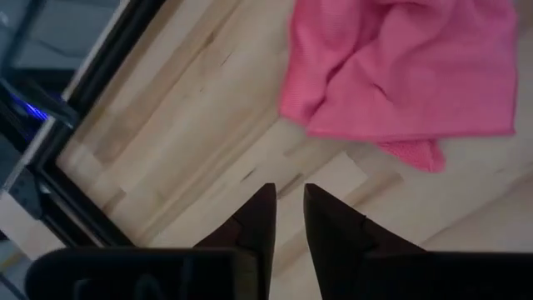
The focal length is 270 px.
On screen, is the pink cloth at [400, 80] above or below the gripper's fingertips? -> In the image, the pink cloth at [400, 80] is above the gripper's fingertips.
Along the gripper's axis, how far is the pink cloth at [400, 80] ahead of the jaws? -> 0.158 m along the approach axis.
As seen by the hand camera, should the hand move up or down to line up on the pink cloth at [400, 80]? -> In the picture, up.
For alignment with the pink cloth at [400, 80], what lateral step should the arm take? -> Looks like 0.111 m to the right.
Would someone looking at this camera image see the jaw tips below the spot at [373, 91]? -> Yes.
